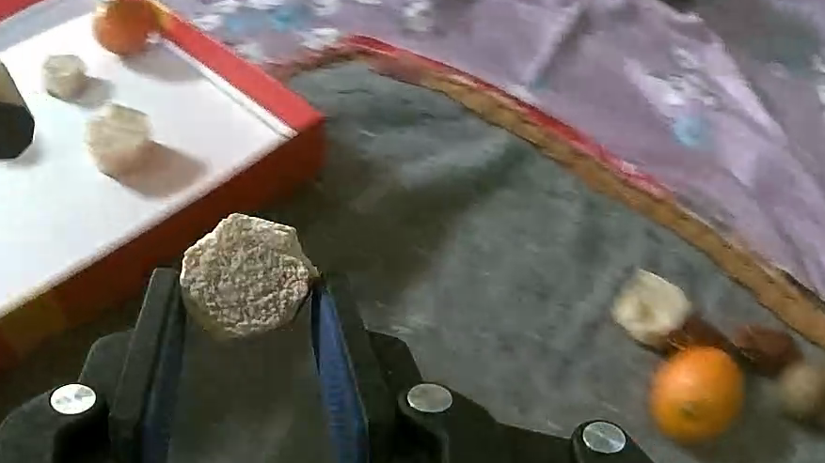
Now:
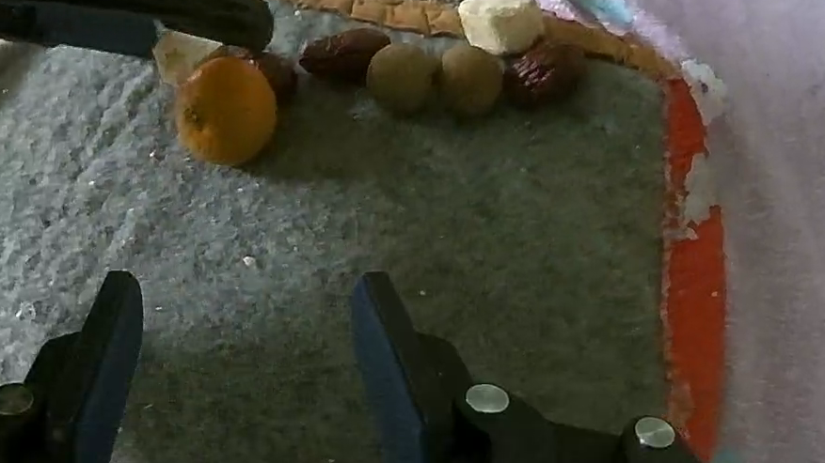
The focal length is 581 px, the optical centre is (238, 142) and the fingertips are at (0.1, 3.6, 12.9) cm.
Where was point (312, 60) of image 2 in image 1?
[749, 352]
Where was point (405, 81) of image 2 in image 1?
[809, 397]
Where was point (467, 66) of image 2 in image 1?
out of view
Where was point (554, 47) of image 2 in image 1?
out of view
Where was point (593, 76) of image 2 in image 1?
out of view
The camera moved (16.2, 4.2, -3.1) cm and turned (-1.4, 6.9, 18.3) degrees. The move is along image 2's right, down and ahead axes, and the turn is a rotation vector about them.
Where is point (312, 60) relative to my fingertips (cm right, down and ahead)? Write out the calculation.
Same point in image 1: (749, 352)
Lens distortion: too large to triangulate
Depth ≈ 20.1 cm
Right of the camera = (x - centre x) × depth / focal length = (312 - 238) × 20.1 / 581 = 2.6 cm
Down from the camera = (y - centre y) × depth / focal length = (60 - 142) × 20.1 / 581 = -2.8 cm
Offset = (right, down, depth) - fingertips = (2.6, -2.8, 20.1) - (0.1, 3.6, 12.9) = (2.5, -6.4, 7.2) cm
Would closing now pinch that exact spot? no
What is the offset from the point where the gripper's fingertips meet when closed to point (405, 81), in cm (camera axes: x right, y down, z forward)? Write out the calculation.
Same point in image 1: (809, 397)
Lens distortion: too large to triangulate
Depth ≈ 17.3 cm
Right of the camera ≈ 5.1 cm
Down from the camera ≈ -1.9 cm
Offset = (right, down, depth) - fingertips = (5.1, -1.9, 17.3) - (0.1, 3.6, 12.9) = (5.0, -5.5, 4.4) cm
Would closing now pinch that exact spot? no
